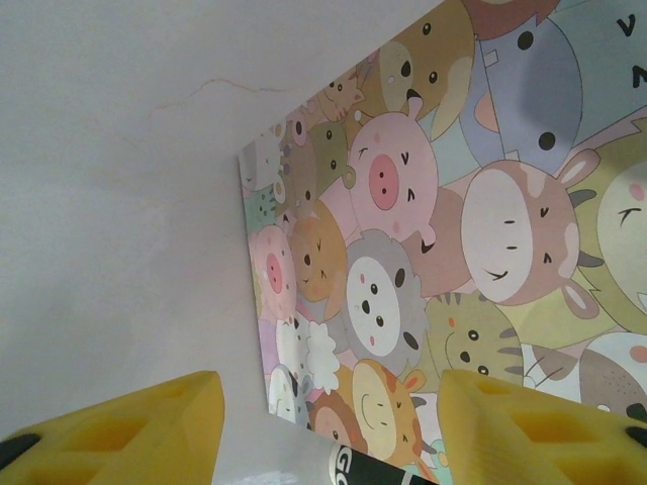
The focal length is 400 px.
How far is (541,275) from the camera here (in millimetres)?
133

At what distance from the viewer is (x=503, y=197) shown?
14.1 cm

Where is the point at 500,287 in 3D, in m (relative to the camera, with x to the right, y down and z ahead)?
(0.065, 0.017, 0.145)

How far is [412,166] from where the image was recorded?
6.80 inches

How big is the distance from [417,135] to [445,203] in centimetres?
3.2

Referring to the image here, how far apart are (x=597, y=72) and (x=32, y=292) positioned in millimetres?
293

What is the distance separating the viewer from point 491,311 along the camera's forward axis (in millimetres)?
149

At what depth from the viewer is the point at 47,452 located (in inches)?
2.33

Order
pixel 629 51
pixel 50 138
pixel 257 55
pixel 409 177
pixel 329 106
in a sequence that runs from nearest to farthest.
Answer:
pixel 629 51 < pixel 409 177 < pixel 329 106 < pixel 50 138 < pixel 257 55

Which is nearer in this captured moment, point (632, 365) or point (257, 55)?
point (632, 365)

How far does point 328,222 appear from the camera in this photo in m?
0.228

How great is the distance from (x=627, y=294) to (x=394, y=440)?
13.4 centimetres

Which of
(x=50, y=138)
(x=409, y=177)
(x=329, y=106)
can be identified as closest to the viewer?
(x=409, y=177)

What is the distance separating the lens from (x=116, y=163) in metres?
0.272

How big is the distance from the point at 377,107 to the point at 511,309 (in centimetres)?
10.8

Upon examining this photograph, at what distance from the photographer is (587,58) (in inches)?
4.56

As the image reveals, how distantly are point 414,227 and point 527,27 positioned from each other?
83mm

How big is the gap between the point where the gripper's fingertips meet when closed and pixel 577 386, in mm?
87

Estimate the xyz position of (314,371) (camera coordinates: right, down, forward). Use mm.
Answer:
(-6, 83, 256)

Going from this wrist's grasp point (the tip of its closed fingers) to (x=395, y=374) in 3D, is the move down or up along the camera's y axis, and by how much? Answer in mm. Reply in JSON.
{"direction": "down", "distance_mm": 30}

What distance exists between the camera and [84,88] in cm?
26.6

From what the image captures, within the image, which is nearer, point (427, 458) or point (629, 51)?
point (629, 51)

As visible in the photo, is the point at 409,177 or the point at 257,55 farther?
the point at 257,55

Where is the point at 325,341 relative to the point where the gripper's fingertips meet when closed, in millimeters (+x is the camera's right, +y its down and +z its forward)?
(-1, 26, 150)

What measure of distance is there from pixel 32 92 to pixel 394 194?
239mm

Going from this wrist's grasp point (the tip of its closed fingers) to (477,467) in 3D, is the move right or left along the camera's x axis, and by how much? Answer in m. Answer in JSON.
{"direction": "right", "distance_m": 0.026}

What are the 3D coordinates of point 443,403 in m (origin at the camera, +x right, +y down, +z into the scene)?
(0.027, 0.037, 0.090)
